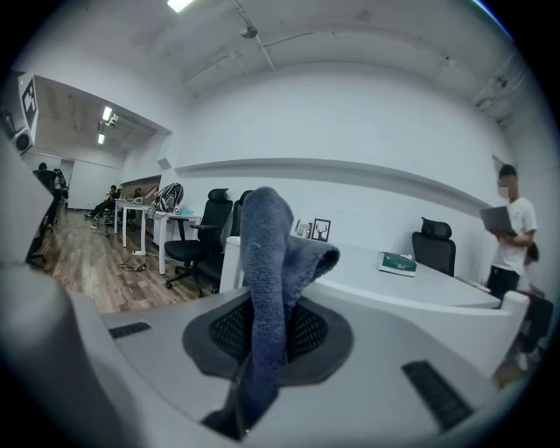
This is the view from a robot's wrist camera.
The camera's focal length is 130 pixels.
how far away is point (265, 139) from the camera in this shot
Options: 0.65 m | 1.26 m | 0.33 m
Answer:
1.26 m
I'd like to know which is nearer the camera: point (378, 201) or point (185, 270).
Options: point (378, 201) | point (185, 270)
Answer:
point (378, 201)
Guess how far point (206, 212) is from the lens.
Options: 3.37 m | 7.11 m | 0.76 m | 1.60 m
Answer:
1.60 m
How much distance separates the camera from point (189, 137)?
Options: 8.11 m | 1.71 m | 3.72 m | 0.78 m
Answer:
1.71 m
